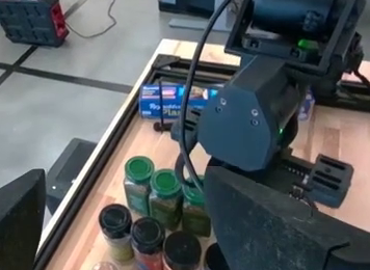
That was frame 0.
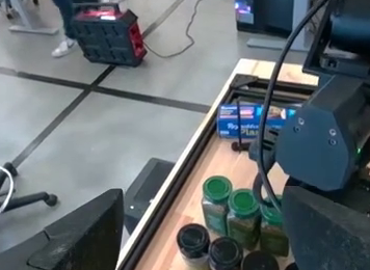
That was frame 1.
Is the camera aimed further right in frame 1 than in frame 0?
no
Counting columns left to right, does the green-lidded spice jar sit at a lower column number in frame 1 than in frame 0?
no
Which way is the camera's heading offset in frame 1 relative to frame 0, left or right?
left
